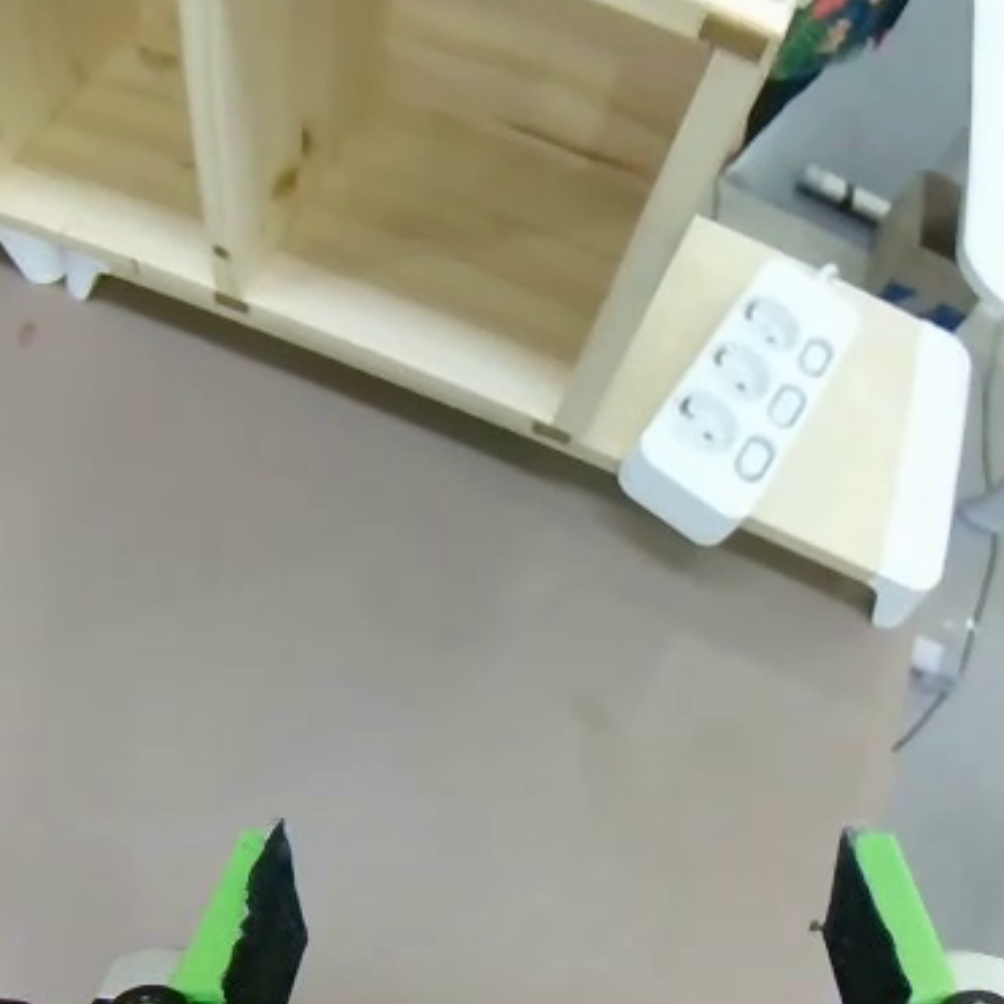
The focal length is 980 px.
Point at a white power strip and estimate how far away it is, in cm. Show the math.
Position in the image: (743, 403)
Edge pixels: (693, 362), (801, 433)
Size in pixels = √((801 − 693)² + (433 − 362)²) = 129 px
Real size ≈ 7.0 cm
Distance = focal length × real size ÷ size in pixels = 980 × 7.0 ÷ 129 = 53.2 cm
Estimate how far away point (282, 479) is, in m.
0.547
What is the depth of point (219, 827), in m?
0.477
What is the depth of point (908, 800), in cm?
151.4
